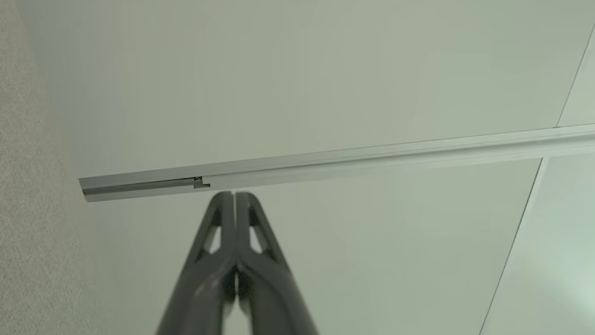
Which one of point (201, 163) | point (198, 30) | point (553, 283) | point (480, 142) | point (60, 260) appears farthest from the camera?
point (553, 283)

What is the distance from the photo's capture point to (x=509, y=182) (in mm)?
948

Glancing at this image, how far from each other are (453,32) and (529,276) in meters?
0.780

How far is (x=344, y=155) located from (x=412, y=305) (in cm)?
54.6

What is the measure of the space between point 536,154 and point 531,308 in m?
0.573

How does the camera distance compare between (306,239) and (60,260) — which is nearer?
(60,260)

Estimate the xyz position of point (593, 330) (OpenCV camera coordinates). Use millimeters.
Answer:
(982, 546, 1362)

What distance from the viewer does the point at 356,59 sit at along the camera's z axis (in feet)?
2.327

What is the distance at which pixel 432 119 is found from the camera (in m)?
0.810

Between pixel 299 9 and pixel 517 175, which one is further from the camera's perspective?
pixel 517 175

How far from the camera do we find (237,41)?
0.643 metres

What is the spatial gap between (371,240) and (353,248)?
4.8cm

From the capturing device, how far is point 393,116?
789 millimetres

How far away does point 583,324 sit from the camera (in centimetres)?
133.0

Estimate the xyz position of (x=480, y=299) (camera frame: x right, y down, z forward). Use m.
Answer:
(0.519, 0.378, 1.152)

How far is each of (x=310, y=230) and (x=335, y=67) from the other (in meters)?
0.377

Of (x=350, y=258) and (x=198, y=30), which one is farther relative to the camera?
(x=350, y=258)

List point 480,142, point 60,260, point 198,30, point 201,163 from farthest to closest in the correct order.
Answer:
point 480,142
point 201,163
point 198,30
point 60,260

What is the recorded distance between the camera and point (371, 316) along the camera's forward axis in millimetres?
1084

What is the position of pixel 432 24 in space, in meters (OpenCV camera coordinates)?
(0.236, -0.254, 0.708)

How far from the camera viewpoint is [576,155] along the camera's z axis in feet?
3.089

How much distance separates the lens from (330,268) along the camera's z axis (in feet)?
3.161

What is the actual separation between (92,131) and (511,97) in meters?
0.820
